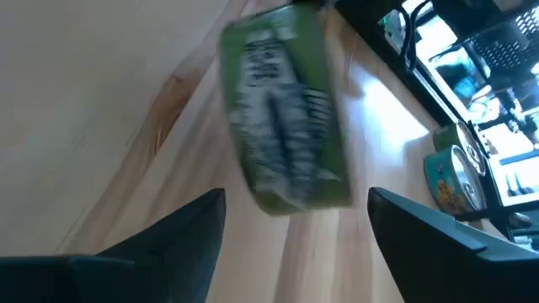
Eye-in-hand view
1. For the blue-labelled tin @ x=451, y=176, what's the left/right correction for the gripper? Round it.
19 centimeters to the right
